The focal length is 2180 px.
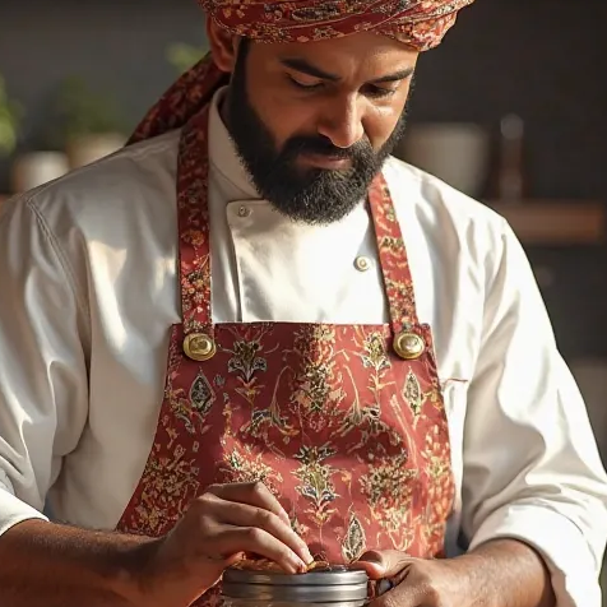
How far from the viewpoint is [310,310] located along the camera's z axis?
224cm

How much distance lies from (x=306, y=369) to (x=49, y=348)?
0.26 metres

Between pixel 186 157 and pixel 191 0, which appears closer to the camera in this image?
pixel 186 157

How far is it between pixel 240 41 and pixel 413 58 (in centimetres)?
20

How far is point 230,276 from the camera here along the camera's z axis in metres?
2.25

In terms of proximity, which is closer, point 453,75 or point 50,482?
point 50,482

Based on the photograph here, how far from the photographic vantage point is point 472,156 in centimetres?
462

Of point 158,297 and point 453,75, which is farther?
point 453,75

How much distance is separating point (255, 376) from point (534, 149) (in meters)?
2.73

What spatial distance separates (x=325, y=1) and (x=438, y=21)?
0.13m

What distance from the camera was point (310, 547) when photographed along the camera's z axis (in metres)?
2.12

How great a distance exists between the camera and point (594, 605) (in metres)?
2.17

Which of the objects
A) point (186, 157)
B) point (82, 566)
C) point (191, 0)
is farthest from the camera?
point (191, 0)

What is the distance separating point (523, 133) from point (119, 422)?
2.69 m

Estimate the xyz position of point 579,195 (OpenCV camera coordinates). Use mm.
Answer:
(608, -237, 4820)

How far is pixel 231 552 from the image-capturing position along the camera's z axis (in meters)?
1.74

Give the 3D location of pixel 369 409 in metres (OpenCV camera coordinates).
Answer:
(0.07, 0.11, 2.19)

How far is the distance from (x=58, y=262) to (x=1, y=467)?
0.24 m

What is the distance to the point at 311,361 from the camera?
86.0 inches

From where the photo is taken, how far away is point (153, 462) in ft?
7.10

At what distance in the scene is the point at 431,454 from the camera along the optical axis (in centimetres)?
224

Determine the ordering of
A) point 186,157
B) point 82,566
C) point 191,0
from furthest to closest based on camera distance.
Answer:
point 191,0 > point 186,157 > point 82,566

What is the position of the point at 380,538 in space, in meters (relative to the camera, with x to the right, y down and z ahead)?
(0.08, 0.23, 2.17)
